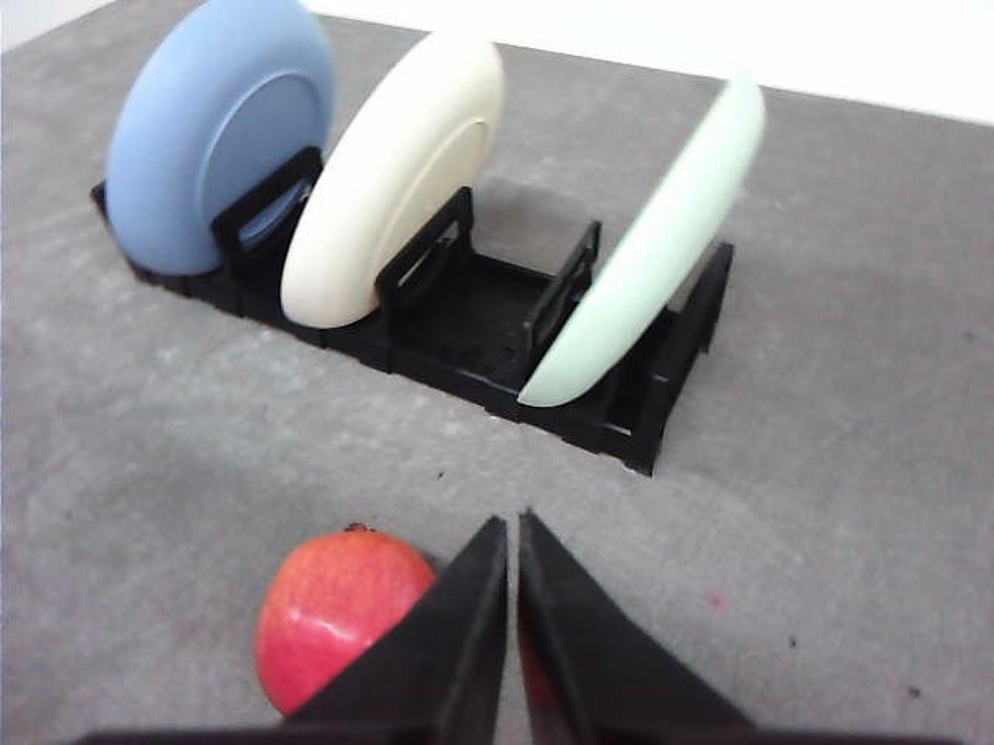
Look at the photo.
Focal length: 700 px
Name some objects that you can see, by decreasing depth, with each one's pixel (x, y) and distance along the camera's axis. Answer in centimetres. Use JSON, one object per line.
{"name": "black dish rack", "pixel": [458, 320], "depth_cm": 46.9}
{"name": "blue plate", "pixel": [238, 87], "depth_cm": 38.4}
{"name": "cream plate", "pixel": [424, 132], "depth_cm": 33.3}
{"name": "mint green plate", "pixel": [687, 208], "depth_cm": 27.4}
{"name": "red pomegranate", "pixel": [334, 595], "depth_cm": 27.3}

